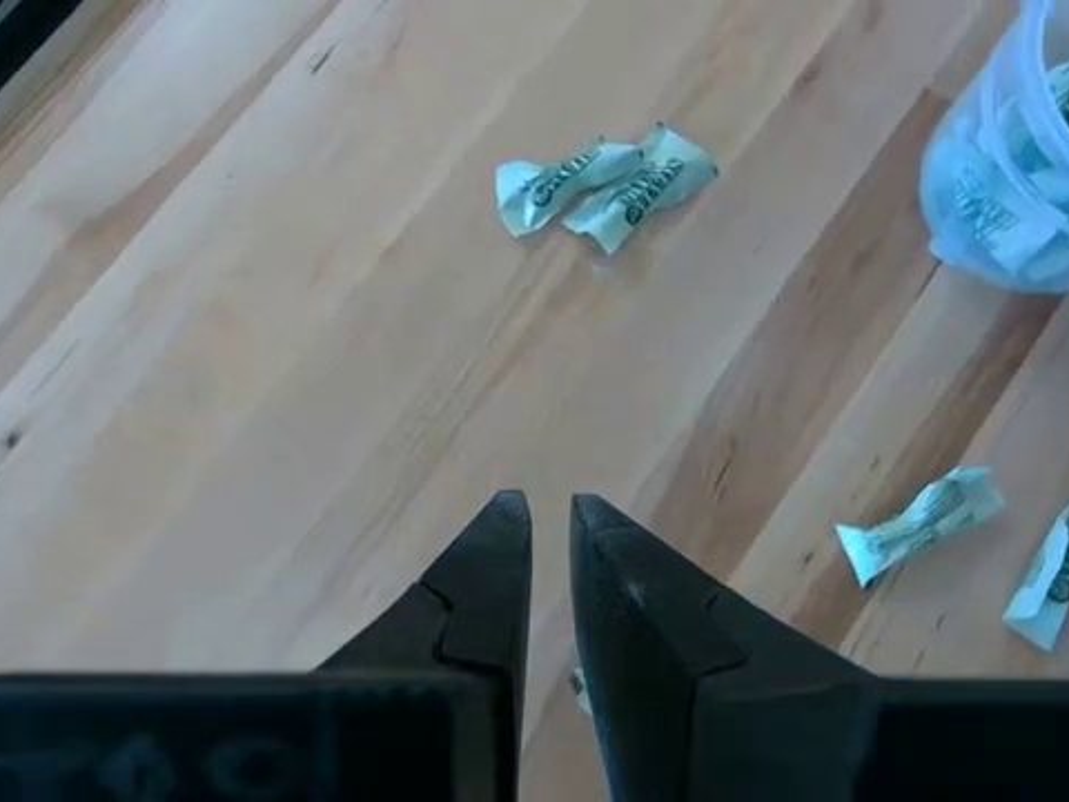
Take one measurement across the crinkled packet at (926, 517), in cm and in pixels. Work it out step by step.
Physical size: about 5.6 cm
Edge pixels: (849, 557), (992, 485)
Size in the image = sqrt((992 - 849)^2 + (557 - 485)^2) = 160 px
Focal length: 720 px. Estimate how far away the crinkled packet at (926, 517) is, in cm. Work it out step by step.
Distance from the camera = focal length * physical size / size in the image = 720 * 5.6 / 160 = 25.2 cm
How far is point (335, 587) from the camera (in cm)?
26.5
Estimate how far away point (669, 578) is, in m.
0.078
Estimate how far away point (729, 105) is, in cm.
29.5
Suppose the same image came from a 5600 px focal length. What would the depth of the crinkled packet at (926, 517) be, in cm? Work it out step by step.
Distance from the camera = focal length * physical size / size in the image = 5600 * 5.6 / 160 = 196.0 cm
